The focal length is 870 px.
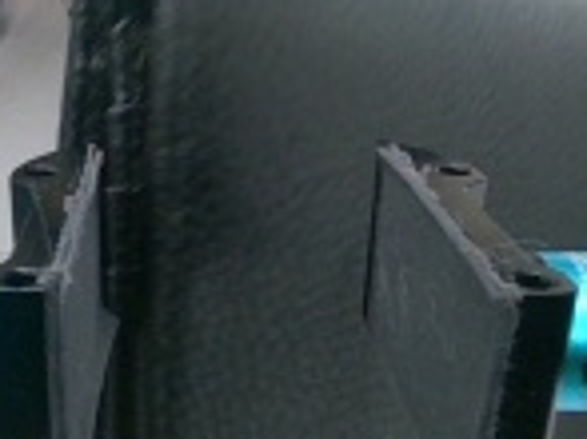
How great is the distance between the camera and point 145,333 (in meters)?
0.106

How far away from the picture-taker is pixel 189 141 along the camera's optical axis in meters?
0.106

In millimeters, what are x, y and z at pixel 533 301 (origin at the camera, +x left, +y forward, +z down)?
(-20, 79, 7)

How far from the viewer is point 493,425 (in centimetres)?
8.3

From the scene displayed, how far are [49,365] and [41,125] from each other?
1285mm

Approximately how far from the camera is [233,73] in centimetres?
11.2

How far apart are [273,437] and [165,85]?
0.168 ft

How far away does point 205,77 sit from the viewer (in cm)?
10.8

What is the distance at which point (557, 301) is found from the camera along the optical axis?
0.080m

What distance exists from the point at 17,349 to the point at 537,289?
0.153 feet

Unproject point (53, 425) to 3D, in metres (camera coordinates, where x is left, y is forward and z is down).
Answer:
(0.022, 0.079, 0.019)

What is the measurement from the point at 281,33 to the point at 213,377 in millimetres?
47

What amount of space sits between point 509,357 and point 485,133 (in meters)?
0.088

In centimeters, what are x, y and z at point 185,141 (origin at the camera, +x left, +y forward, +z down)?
(1.3, 10.5, -1.0)

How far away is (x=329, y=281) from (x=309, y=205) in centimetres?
1.2

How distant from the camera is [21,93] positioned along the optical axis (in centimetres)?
133.9

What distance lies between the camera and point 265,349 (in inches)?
4.68

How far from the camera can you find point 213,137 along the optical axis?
0.110 m
